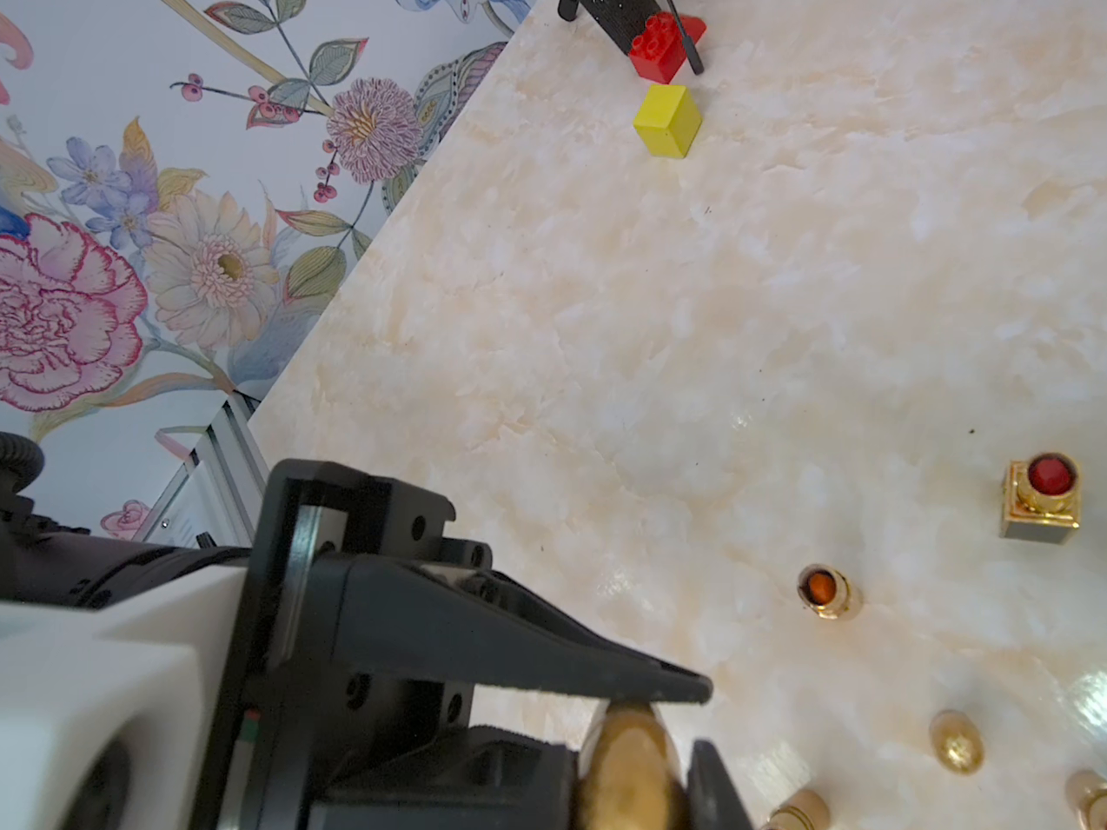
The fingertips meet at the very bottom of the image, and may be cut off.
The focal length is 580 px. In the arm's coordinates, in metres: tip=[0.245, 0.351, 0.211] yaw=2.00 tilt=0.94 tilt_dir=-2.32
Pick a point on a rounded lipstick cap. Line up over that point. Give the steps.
Rounded lipstick cap: at (632, 822)
Going straight down, the gripper lands at: (632, 784)
Gap right in the picture ≈ 0.009 m
Gap up in the picture ≈ -0.002 m
Picture right, in the arm's axes = (cos(yaw), sin(yaw)) = (cos(2.00), sin(2.00)) = (-0.416, 0.909)
Picture up, in the arm's axes = (-sin(yaw), cos(yaw)) = (-0.909, -0.416)
Move = gap right · picture right + gap up · picture up = 0.009 · (-0.416, 0.909) + (-0.002) · (-0.909, -0.416) = (-0.002, 0.009) m
Target = tip + move = (0.245, 0.351) + (-0.002, 0.009) = (0.243, 0.360) m
Distance to move = √((-0.002)² + 0.009²) = 0.009 m
Lined up to begin with (within 0.02 m)? 0.009 < 0.02, so yes
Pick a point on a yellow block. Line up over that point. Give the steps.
Yellow block: at (666, 118)
Going straight down, the gripper lands at: (632, 784)
Gap right in the picture ≈ -0.058 m (as if seen from straight overhead; perspective puts the point's pixel right of the landing spot)
Gap up in the picture ≈ 0.335 m
Picture right, in the arm's axes = (cos(yaw), sin(yaw)) = (cos(2.00), sin(2.00)) = (-0.416, 0.909)
Picture up, in the arm's axes = (-sin(yaw), cos(yaw)) = (-0.909, -0.416)
Move = gap right · picture right + gap up · picture up = -0.058 · (-0.416, 0.909) + 0.335 · (-0.909, -0.416) = (-0.280, -0.192) m
Target = tip + move = (0.245, 0.351) + (-0.280, -0.192) = (-0.035, 0.159) m
Distance to move = √((-0.280)² + (-0.192)²) = 0.340 m
Lined up to begin with (within 0.02 m)? 0.340 ≥ 0.02, so no
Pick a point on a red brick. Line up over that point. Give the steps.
Red brick: at (662, 40)
Going straight down, the gripper lands at: (632, 784)
Gap right in the picture ≈ -0.062 m (as if seen from straight overhead; perspective puts the point's pixel right of the landing spot)
Gap up in the picture ≈ 0.413 m
Picture right, in the arm's axes = (cos(yaw), sin(yaw)) = (cos(2.00), sin(2.00)) = (-0.416, 0.909)
Picture up, in the arm's axes = (-sin(yaw), cos(yaw)) = (-0.909, -0.416)
Move = gap right · picture right + gap up · picture up = -0.062 · (-0.416, 0.909) + 0.413 · (-0.909, -0.416) = (-0.350, -0.228) m
Target = tip + move = (0.245, 0.351) + (-0.350, -0.228) = (-0.105, 0.123) m
Distance to move = √((-0.350)² + (-0.228)²) = 0.418 m
Lined up to begin with (within 0.02 m)? 0.418 ≥ 0.02, so no
